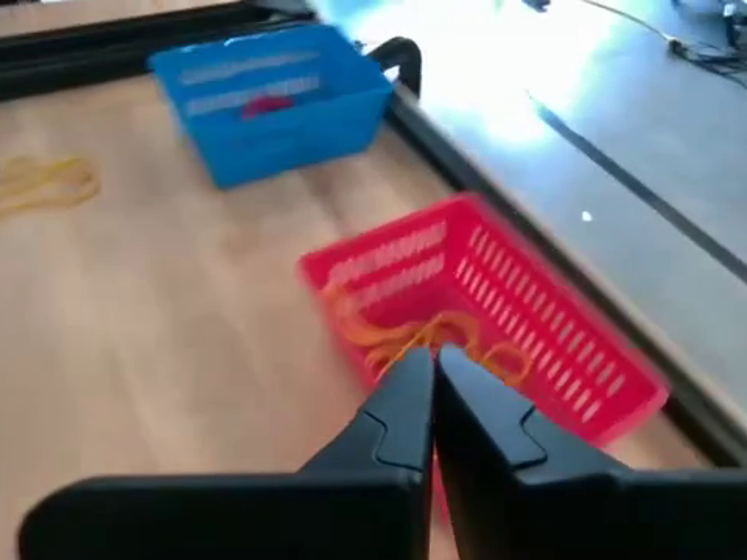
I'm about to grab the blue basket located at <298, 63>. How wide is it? 151 millimetres or so.
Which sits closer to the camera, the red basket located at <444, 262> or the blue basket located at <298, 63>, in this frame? the red basket
